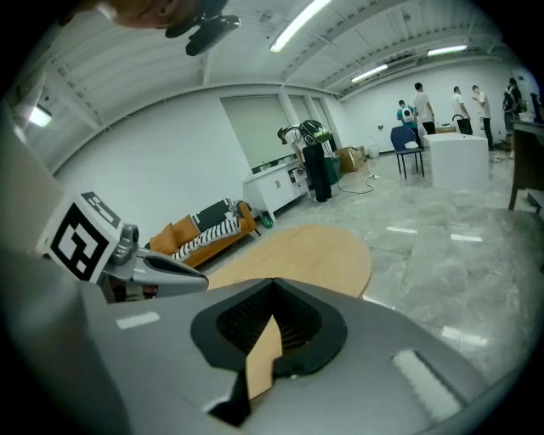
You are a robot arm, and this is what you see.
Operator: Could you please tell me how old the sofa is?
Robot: I can't tell the sofa's age from this photo.
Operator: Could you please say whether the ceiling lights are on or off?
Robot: The ceiling lights are on.
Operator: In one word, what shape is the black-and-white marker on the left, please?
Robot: Square
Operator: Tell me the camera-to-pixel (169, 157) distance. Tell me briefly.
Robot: I'd say 5.1 feet.
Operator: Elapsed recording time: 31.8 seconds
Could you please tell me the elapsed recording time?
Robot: 31.8 seconds
